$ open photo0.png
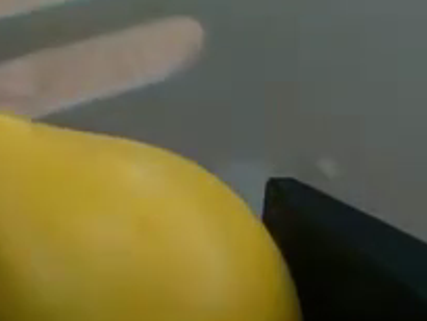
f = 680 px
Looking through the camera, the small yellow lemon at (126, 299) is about 7.8 centimetres away.
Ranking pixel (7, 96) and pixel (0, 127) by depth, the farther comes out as pixel (7, 96).
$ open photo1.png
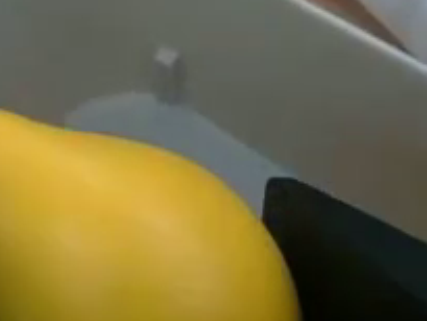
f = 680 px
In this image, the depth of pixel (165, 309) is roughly 7.8 centimetres.
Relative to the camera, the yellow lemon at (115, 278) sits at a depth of 7.9 centimetres.
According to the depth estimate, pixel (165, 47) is 13.3 centimetres from the camera.
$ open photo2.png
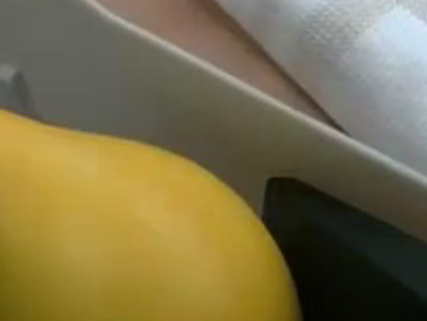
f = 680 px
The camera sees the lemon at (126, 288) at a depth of 7.8 centimetres.
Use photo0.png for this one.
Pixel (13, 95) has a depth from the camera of 17.0 centimetres.
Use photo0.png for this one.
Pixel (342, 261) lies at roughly 9.0 centimetres from the camera.
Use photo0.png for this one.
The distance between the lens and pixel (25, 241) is 8.2 centimetres.
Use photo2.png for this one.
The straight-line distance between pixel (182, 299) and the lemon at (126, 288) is 0.6 centimetres.
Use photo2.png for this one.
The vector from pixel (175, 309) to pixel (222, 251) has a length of 0.9 centimetres.
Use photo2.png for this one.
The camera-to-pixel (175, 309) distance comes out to 7.8 centimetres.
